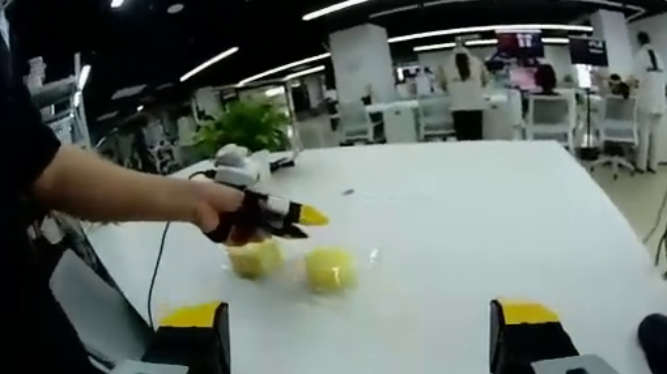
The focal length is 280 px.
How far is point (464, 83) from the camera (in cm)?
250.6
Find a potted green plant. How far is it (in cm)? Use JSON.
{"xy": [255, 126], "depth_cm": 91.9}
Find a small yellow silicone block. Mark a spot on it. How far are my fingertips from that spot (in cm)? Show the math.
Where the fingertips would meet: at (381, 296), depth ≈ 12.8 cm
Small yellow silicone block: at (331, 270), depth ≈ 38.1 cm
Ahead = object depth − fingertip depth = 38.1 − 12.8 = 25.3 cm
Right of the fingertips ≈ -5.0 cm
Down from the fingertips ≈ 6.8 cm
Total distance = √(ahead² + right² + down²) = √(25.3² + (-5.0)² + 6.8²) = 26.7 cm
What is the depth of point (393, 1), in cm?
438.3
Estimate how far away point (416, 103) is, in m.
3.201
